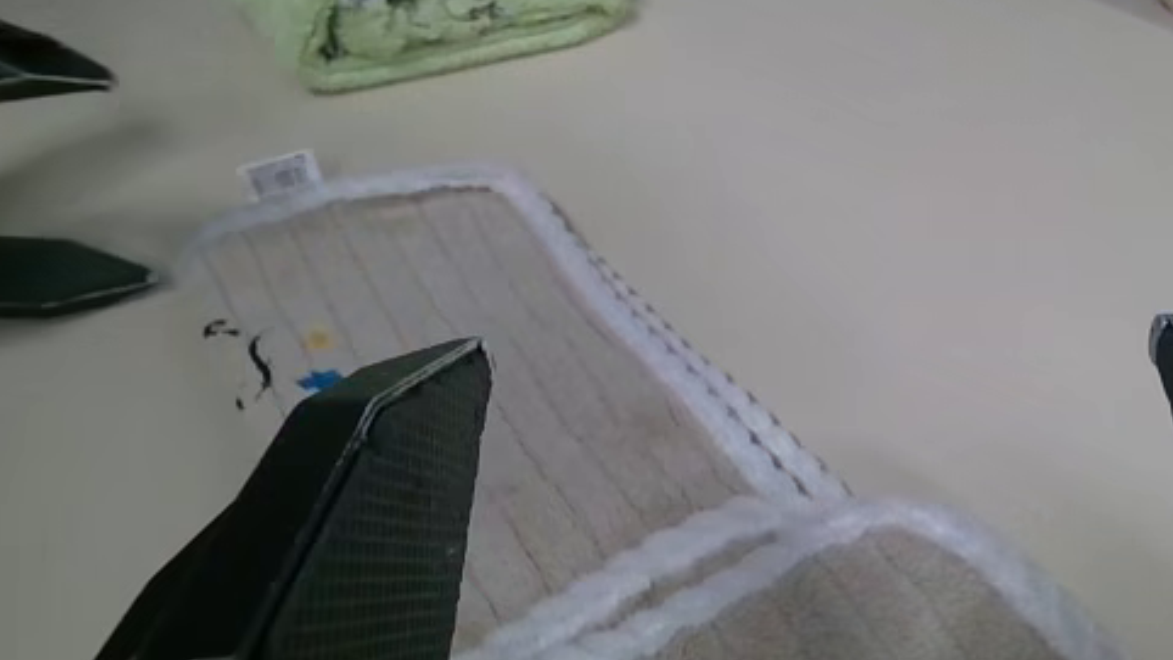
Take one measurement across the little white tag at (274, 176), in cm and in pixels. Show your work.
Real span ≈ 2.5 cm
Endpoints: (247, 184), (317, 164)
Apparent span = √((317 - 247)² + (184 - 164)²) = 73 px
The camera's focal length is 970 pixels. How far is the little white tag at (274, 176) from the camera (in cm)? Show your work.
Distance from the camera = focal length × real span / apparent span = 970 × 2.5 / 73 = 33.2 cm
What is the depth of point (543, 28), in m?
0.446
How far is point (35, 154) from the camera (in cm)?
35.6
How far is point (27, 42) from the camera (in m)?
0.247
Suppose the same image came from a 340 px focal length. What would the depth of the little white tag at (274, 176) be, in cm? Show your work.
Distance from the camera = focal length × real span / apparent span = 340 × 2.5 / 73 = 11.6 cm
